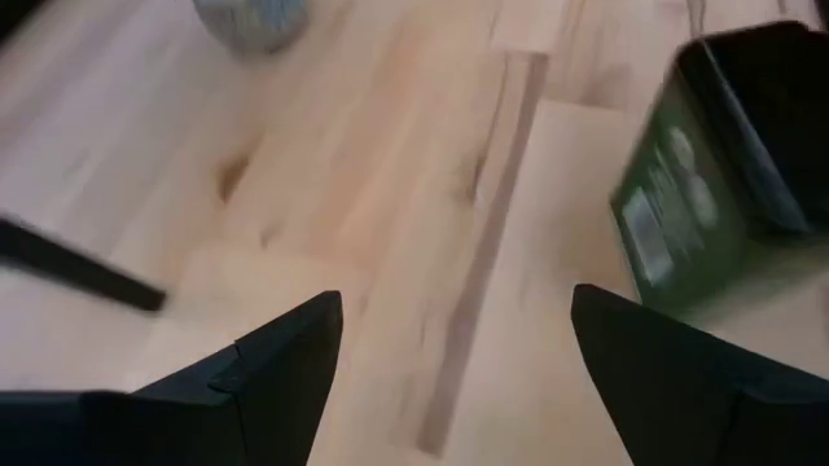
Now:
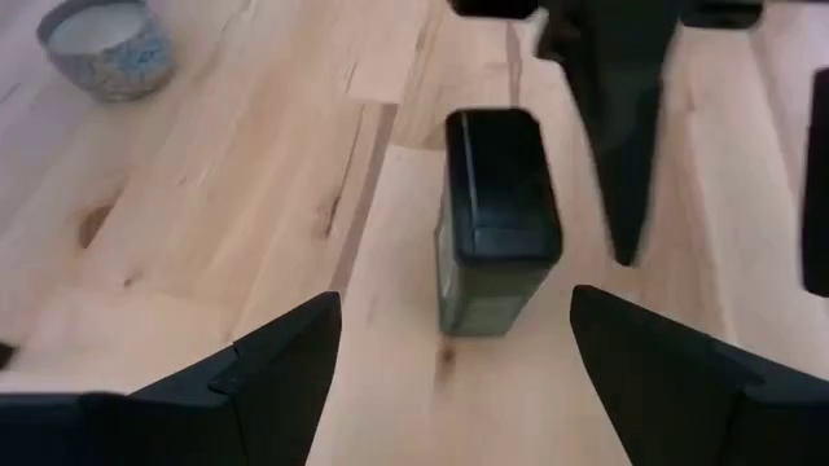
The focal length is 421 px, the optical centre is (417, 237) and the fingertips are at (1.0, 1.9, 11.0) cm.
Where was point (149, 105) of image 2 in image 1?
[283, 59]
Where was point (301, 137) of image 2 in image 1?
[439, 92]
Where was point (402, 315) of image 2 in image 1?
[557, 294]
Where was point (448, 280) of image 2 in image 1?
[663, 257]
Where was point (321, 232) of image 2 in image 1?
[465, 197]
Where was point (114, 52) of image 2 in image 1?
[256, 1]
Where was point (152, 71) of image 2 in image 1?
[287, 22]
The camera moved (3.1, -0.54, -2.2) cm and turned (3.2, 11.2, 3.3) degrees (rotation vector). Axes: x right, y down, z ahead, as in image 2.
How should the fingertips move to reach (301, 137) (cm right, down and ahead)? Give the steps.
In image 1: (439, 92)
Lens distortion: small
With the camera's turn undone = (439, 92) rotated by (-3.2, -11.2, -3.3) degrees = (349, 118)
Disparity in x = 349 − 301 = 48 px
Pixels from centre = 349 − 417 = -68 px
Depth = (focal length × move right − pixels from centre × move ahead) ÷ disparity = (421 × 3.1 − (-68) × (-2.2)) ÷ 48 = (1305.1 − 149.6) ÷ 48 = 1155.5 ÷ 48 = 24.1 cm
Right of the camera = (x − centre x) × depth ÷ focal length = (301 − 417) × 24.1 ÷ 421 = -6.6 cm
Down from the camera = (y − centre y) × depth ÷ focal length = (137 − 237) × 24.1 ÷ 421 = -5.7 cm
From the fingertips = (right, down, depth) − fingertips = (-6.6, -5.7, 24.1) − (1.0, 1.9, 11.0) = (-7.6, -7.6, 13.1) cm
Is that point where the fingertips would close? no
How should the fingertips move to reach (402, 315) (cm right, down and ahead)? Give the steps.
In image 1: (557, 294)
Lens distortion: small
With the camera's turn undone = (557, 294) rotated by (-3.2, -11.2, -3.3) degrees = (474, 310)
Disparity in x = 474 − 402 = 72 px
Pixels from centre = 474 − 417 = 57 px
Depth = (focal length × move right − pixels from centre × move ahead) ÷ disparity = (421 × 3.1 − 57 × (-2.2)) ÷ 72 = (1305.1 − (-125.4)) ÷ 72 = 1430.5 ÷ 72 = 19.9 cm
Right of the camera = (x − centre x) × depth ÷ focal length = (402 − 417) × 19.9 ÷ 421 = -0.7 cm
Down from the camera = (y − centre y) × depth ÷ focal length = (315 − 237) × 19.9 ÷ 421 = 3.7 cm
From the fingertips = (right, down, depth) − fingertips = (-0.7, 3.7, 19.9) − (1.0, 1.9, 11.0) = (-1.7, 1.8, 8.9) cm
Is that point where the fingertips would close? no
